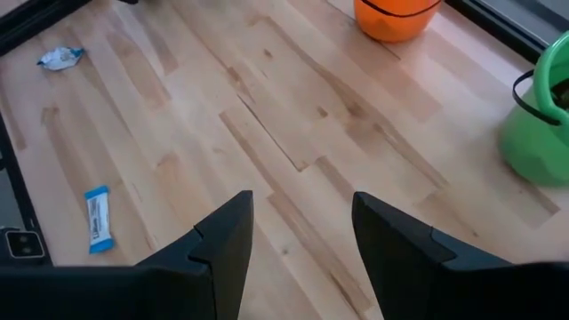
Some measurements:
How far must the fingertips go to be at the green basket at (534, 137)?

Measured at the fingertips, my distance to the green basket is 30.9 cm.

